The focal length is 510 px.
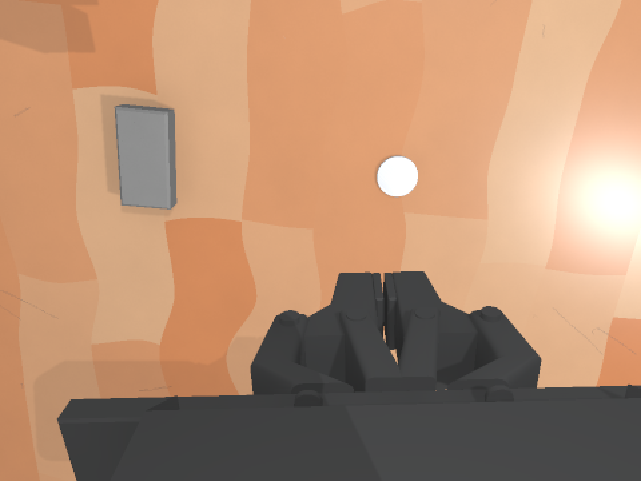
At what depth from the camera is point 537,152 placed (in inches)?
11.70

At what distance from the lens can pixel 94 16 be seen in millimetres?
279

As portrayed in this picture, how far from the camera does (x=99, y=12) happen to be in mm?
278

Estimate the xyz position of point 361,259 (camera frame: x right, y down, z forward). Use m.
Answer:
(0.027, 0.013, 0.326)

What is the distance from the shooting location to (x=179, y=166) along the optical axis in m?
0.31

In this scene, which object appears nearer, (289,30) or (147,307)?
(289,30)

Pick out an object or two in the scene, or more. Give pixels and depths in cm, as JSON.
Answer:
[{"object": "block", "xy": [146, 155], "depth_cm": 29.0}, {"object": "coin", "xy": [397, 175], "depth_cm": 30.3}]

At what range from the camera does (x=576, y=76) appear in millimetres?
280

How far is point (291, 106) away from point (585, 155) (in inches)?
7.06

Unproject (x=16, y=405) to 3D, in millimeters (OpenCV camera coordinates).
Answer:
(-214, 117, 375)

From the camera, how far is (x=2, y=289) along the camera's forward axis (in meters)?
0.34

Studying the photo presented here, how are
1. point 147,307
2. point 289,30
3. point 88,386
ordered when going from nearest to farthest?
point 289,30 < point 147,307 < point 88,386

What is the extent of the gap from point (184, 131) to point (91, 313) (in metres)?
0.14

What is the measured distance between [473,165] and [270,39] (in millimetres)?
138

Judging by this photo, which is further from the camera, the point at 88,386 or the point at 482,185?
the point at 88,386

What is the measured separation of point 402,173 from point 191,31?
0.463 feet

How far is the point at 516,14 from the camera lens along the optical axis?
0.885ft

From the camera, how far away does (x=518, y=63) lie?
0.28 meters
